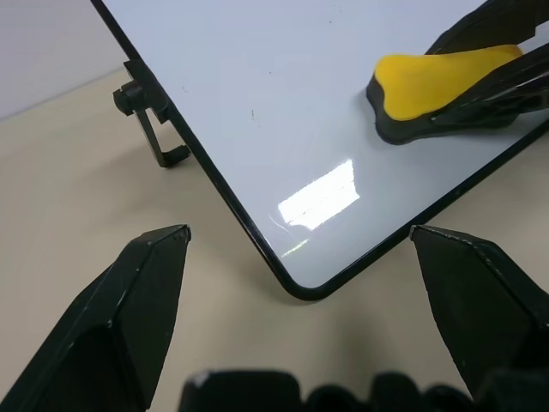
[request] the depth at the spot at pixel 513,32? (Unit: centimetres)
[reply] I'd estimate 15.2 centimetres.
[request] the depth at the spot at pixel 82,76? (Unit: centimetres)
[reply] I'd estimate 43.6 centimetres.
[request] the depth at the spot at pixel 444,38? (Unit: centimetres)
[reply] I'd estimate 15.6 centimetres.
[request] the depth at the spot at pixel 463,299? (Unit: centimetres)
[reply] I'd estimate 7.7 centimetres.
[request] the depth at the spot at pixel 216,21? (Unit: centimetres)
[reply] I'd estimate 17.1 centimetres.
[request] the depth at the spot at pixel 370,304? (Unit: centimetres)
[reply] I'd estimate 13.9 centimetres.
